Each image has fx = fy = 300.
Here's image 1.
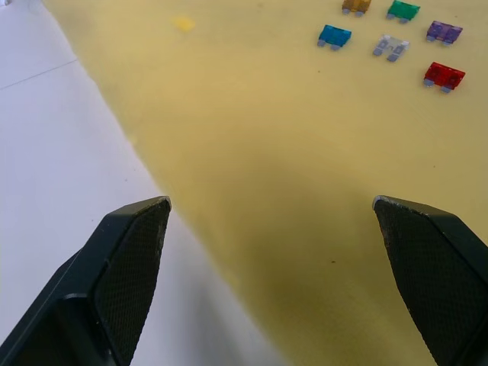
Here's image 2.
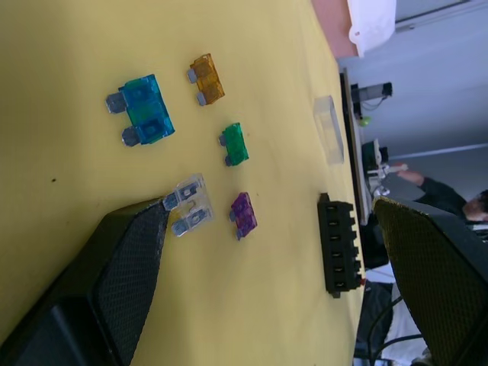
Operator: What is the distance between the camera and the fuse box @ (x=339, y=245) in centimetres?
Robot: 29.6 cm
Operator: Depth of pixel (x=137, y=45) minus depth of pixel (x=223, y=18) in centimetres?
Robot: -6.3 cm
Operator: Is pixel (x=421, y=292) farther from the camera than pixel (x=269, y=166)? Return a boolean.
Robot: false
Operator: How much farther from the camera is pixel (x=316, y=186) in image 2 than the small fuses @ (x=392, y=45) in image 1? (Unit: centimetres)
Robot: 12.5 cm
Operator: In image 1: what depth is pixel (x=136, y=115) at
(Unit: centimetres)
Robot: 17.5 cm
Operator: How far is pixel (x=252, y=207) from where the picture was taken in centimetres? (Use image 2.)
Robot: 16.0 cm
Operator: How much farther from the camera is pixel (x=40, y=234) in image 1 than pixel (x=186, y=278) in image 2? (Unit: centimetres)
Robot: 3.8 cm
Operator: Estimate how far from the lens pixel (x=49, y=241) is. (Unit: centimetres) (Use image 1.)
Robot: 13.7 cm
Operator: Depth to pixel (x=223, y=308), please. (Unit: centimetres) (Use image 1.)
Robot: 10.9 cm
